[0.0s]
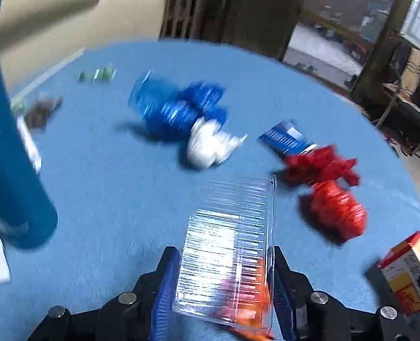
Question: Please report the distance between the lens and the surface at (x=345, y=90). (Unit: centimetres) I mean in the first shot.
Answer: From the lens, the surface at (x=345, y=90) is about 240.7 cm away.

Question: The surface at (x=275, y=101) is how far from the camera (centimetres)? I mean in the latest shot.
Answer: The distance from the camera to the surface at (x=275, y=101) is 44.8 cm.

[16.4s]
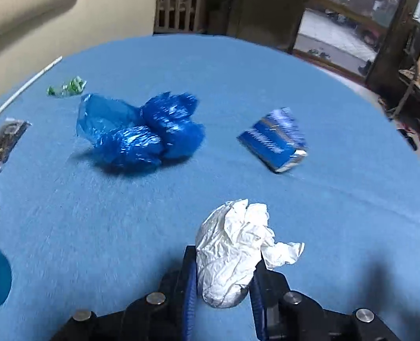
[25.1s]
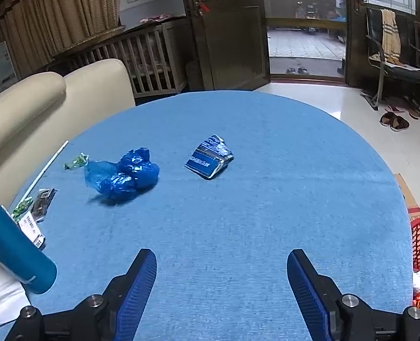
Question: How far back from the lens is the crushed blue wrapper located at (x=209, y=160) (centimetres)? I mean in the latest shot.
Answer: Seen from the camera, the crushed blue wrapper located at (x=209, y=160) lies at a depth of 41.5 cm.

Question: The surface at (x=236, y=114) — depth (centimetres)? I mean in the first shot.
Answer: Along the camera's viewing axis, the surface at (x=236, y=114) is 38.5 cm out.

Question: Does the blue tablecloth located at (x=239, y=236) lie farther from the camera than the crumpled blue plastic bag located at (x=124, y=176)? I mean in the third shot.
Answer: no

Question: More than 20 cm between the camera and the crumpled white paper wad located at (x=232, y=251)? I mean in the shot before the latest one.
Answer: no

